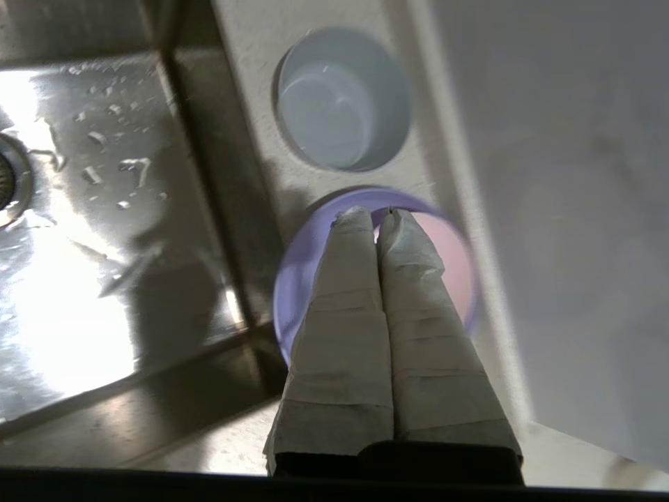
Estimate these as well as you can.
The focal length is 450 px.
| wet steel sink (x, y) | (22,244) |
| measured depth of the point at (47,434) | 48 centimetres. |
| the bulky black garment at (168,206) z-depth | Not in view. |
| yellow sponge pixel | No yellow sponge in this image. |
